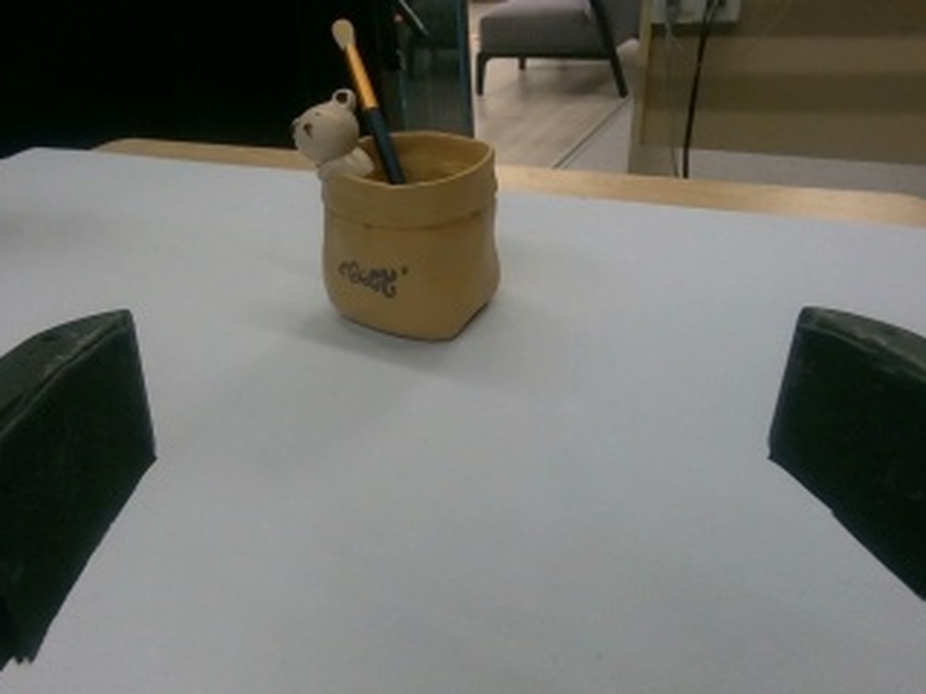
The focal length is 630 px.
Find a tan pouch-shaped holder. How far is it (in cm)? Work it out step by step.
Location: (409, 253)
Edge pixels: (326, 238), (494, 233)
Size in pixels = √((494 - 326)² + (238 - 233)²) = 168 px
Actual size ≈ 7.6 cm
Distance from the camera = focal length × actual size / size in pixels = 630 × 7.6 / 168 = 28.5 cm
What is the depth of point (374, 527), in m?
0.207
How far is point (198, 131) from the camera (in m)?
1.558
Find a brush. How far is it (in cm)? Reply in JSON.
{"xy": [351, 50], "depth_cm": 30.5}
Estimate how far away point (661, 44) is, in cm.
136.2
